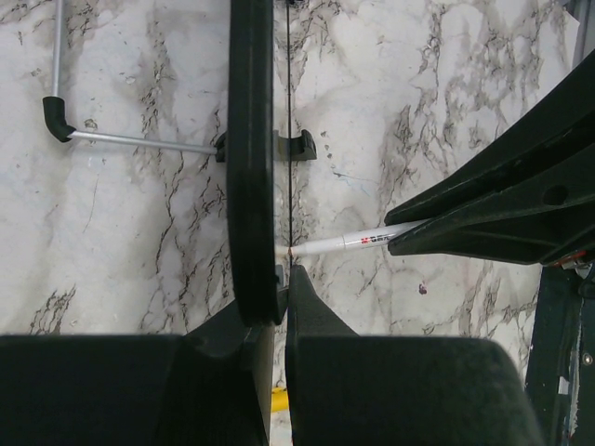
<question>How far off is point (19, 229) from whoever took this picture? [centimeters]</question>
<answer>20.4cm</answer>
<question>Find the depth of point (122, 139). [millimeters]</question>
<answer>231mm</answer>
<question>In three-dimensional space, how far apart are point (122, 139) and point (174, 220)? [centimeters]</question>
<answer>6.1cm</answer>
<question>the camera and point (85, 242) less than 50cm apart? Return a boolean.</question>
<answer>true</answer>
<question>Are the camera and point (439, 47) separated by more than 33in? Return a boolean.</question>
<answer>false</answer>
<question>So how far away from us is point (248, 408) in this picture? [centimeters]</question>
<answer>6.4cm</answer>
